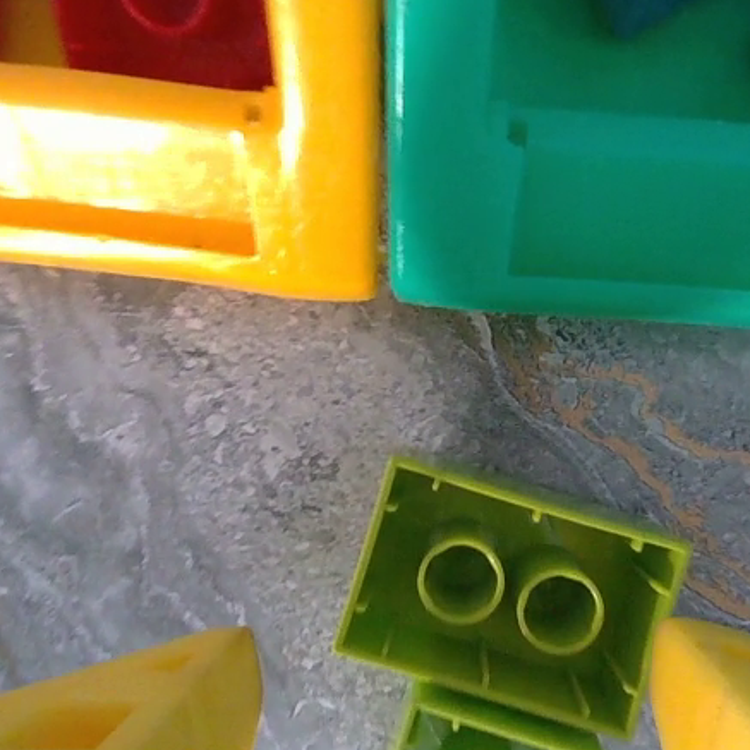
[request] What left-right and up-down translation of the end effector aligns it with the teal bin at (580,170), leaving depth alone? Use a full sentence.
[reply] In the wrist camera view, aligning the jaws with the teal bin at (580,170) takes a move of 1.4 cm to the right and 6.3 cm up.
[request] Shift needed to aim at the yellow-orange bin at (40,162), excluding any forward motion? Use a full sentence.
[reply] To aim the arm at the yellow-orange bin at (40,162), jog it 5.1 cm to the left and 6.4 cm up.
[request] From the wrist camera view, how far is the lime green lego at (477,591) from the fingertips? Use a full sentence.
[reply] From the fingertips, the distance to the lime green lego at (477,591) comes to 1.6 cm.
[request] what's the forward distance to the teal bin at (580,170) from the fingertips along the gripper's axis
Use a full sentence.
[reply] To be level with the teal bin at (580,170), the gripper must still advance 1.1 cm.
